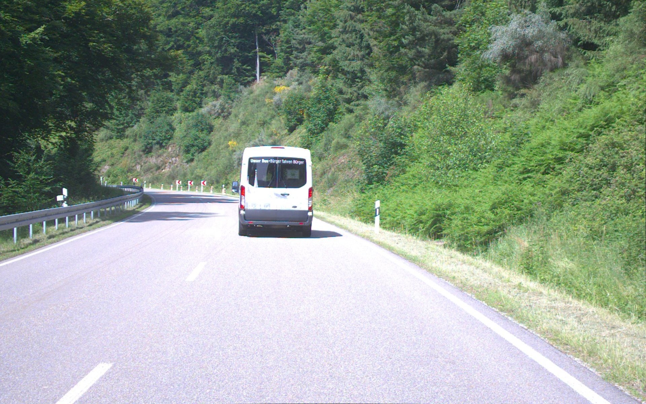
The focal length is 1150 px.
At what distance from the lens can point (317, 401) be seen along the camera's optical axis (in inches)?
317

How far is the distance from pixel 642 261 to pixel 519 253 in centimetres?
690

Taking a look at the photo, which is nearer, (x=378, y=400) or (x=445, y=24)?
(x=378, y=400)

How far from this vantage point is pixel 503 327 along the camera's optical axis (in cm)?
1236

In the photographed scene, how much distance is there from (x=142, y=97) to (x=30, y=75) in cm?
794

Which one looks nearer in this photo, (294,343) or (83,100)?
(294,343)

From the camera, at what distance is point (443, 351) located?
10.5 metres

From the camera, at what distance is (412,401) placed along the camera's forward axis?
816cm

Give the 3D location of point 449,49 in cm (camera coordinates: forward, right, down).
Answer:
(7433, 829, -948)

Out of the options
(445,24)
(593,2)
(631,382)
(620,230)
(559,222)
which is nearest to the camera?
(631,382)

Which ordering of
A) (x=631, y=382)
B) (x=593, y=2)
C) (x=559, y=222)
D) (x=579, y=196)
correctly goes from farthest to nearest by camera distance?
(x=593, y=2) > (x=579, y=196) > (x=559, y=222) > (x=631, y=382)

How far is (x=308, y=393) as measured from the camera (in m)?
8.38

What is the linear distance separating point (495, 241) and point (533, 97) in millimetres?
16684

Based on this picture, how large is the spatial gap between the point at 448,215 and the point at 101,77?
43.3 m

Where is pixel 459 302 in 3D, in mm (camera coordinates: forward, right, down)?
(14994, 1803, 1345)

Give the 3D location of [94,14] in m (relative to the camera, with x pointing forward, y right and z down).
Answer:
(71.27, -14.03, -11.24)

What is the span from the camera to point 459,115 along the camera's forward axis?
41.1m

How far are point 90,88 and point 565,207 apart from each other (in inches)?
1971

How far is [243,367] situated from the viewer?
379 inches

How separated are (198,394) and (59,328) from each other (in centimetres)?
408

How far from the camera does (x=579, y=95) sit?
1426 inches

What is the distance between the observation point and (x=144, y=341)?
1103 centimetres
